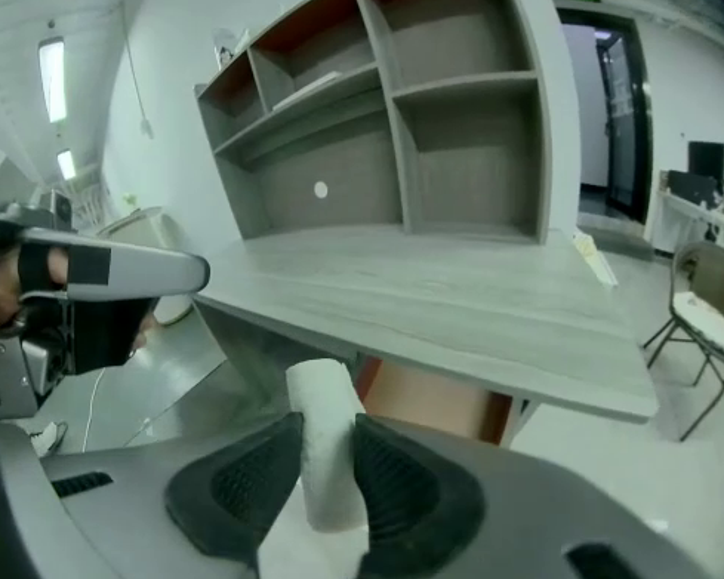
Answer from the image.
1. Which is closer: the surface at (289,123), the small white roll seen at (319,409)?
the small white roll seen at (319,409)
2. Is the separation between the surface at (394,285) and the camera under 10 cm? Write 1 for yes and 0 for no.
0
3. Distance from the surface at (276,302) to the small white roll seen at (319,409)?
20.8 cm
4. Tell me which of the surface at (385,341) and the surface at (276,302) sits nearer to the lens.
the surface at (385,341)
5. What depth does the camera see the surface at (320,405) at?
10.5 cm
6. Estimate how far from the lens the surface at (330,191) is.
62.9 cm
